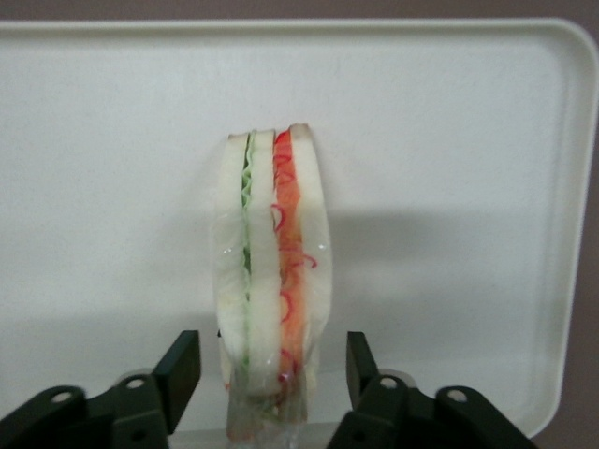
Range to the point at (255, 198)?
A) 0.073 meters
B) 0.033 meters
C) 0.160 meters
C) 0.160 meters
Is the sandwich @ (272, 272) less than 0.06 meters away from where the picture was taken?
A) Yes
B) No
B) No
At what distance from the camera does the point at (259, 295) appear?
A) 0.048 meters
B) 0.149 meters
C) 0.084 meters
B) 0.149 meters
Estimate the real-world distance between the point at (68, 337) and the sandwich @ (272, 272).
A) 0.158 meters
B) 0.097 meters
A) 0.158 meters
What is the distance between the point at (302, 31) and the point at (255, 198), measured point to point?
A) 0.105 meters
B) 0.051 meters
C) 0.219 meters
A) 0.105 meters
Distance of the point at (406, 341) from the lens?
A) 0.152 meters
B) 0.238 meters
B) 0.238 meters
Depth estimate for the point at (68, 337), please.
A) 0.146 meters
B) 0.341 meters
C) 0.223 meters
C) 0.223 meters
